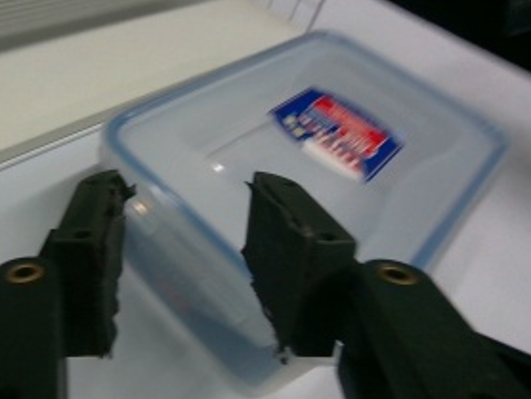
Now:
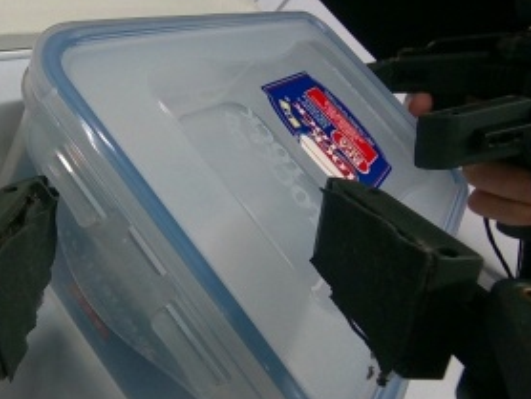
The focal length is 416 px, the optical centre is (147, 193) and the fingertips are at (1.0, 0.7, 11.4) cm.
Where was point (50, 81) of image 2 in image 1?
[113, 150]
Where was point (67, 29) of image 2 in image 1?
[121, 113]
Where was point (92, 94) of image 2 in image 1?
[141, 154]
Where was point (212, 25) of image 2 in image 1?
[230, 73]
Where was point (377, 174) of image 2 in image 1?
[384, 154]
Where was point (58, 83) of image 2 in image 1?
[118, 151]
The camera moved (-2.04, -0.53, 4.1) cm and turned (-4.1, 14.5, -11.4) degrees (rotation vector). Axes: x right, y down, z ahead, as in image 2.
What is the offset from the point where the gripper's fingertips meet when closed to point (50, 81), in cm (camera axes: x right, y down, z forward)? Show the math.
In image 1: (113, 150)
Lens distortion: small
Without the rotation = (113, 150) rotated by (4.1, -14.5, 11.4) degrees = (15, 99)
Shift in x = 15 - 50 = -35 px
Pixels from centre = 15 - 147 = -132 px
Depth = (focal length · move right - pixels from centre · move ahead) / shift = (416 · (-2.04) - (-132) · 4.1) / (-35) = (-848.64 - (-541.2)) / (-35) = -307.44 / (-35) = 8.8 cm
Right of the camera = (x - centre x) · depth / focal length = (50 - 147) · 8.8 / 416 = -2.1 cm
Down from the camera = (y - centre y) · depth / focal length = (81 - 193) · 8.8 / 416 = -2.4 cm
From the fingertips = (right, down, depth) - fingertips = (-2.1, -2.4, 8.8) - (1.0, 0.7, 11.4) = (-3.1, -3.1, -2.6) cm
Between the fingers? no
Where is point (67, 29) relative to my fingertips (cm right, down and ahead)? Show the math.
In image 1: (121, 113)
Lens distortion: small
Without the rotation = (121, 113) rotated by (4.1, -14.5, 11.4) degrees = (31, 63)
Shift in x = 31 - 67 = -36 px
Pixels from centre = 31 - 147 = -116 px
Depth = (focal length · move right - pixels from centre · move ahead) / shift = (416 · (-2.04) - (-116) · 4.1) / (-36) = (-848.64 - (-475.6)) / (-36) = -373.04 / (-36) = 10.4 cm
Right of the camera = (x - centre x) · depth / focal length = (67 - 147) · 10.4 / 416 = -2.0 cm
Down from the camera = (y - centre y) · depth / focal length = (29 - 193) · 10.4 / 416 = -4.1 cm
From the fingertips = (right, down, depth) - fingertips = (-2.0, -4.1, 10.4) - (1.0, 0.7, 11.4) = (-3.0, -4.8, -1.0) cm
Between the fingers? no
